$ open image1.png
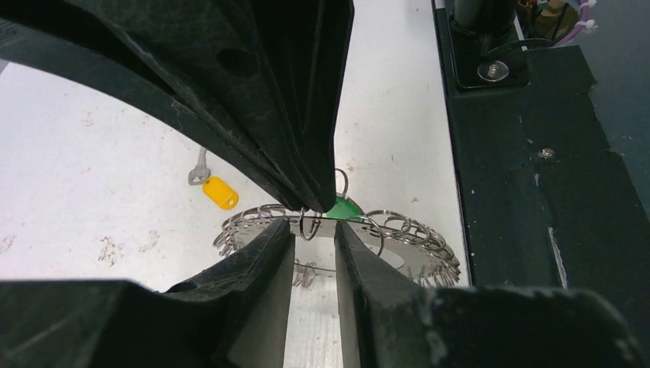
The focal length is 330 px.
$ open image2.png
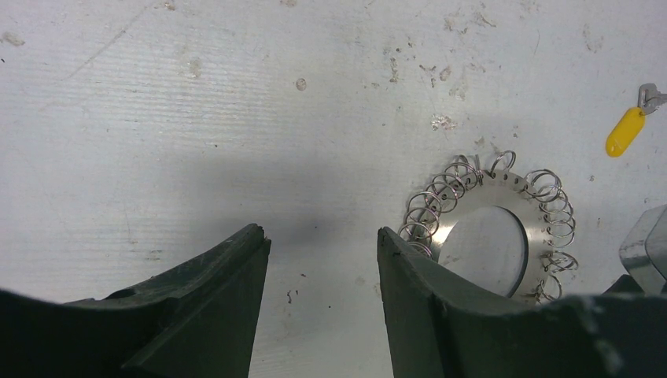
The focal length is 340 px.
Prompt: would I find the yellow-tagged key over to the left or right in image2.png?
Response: right

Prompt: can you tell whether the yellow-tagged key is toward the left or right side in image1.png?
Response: left

